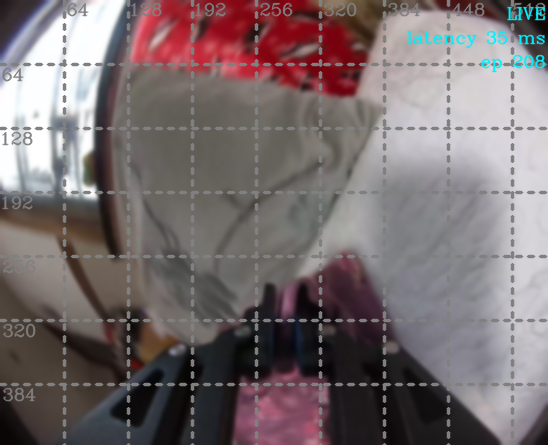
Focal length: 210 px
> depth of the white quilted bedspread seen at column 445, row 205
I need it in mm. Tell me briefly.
The camera is 88 mm from the white quilted bedspread seen at column 445, row 205.
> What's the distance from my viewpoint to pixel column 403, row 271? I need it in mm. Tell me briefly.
The depth is 107 mm.
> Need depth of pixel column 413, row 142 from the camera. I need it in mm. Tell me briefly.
It's about 113 mm away.
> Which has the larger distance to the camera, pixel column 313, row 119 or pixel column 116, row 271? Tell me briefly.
Looks like pixel column 116, row 271.
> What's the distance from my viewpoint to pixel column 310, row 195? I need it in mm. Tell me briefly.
It's roughly 196 mm from the lens.
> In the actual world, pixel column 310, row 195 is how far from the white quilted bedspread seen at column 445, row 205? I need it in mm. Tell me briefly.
I get 126 mm.
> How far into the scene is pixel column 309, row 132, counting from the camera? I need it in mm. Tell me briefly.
Approximately 170 mm.
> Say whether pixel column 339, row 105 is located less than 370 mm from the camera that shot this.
yes
